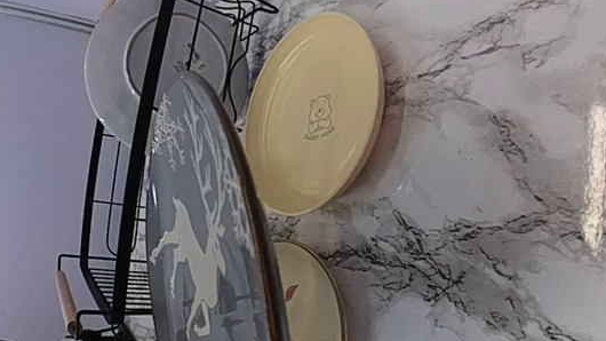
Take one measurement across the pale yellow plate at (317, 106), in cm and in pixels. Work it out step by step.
Actual size ≈ 19.1 cm
Opposite edges: (282, 213), (347, 17)
Size in the image = √((347 − 282)² + (213 − 17)²) = 206 px
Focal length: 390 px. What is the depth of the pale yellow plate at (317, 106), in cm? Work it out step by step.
Depth = focal length × actual size ÷ size in the image = 390 × 19.1 ÷ 206 = 36.2 cm
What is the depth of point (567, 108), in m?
0.19
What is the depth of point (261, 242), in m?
0.09
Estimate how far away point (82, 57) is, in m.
0.94
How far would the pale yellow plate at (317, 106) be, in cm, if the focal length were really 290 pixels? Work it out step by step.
Depth = focal length × actual size ÷ size in the image = 290 × 19.1 ÷ 206 = 26.9 cm
